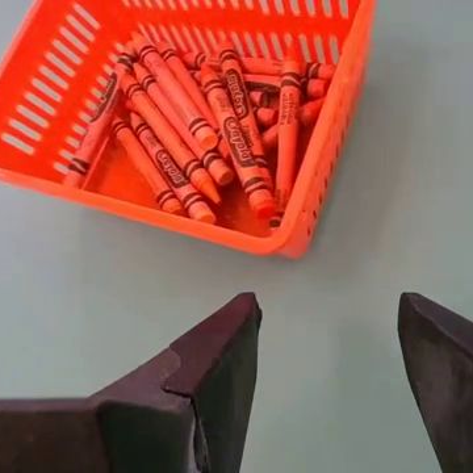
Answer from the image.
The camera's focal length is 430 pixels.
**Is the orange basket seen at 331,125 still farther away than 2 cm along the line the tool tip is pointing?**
Yes

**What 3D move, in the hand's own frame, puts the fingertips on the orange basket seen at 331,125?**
Right: 0.3 cm, up: 4.4 cm, forward: 4.1 cm

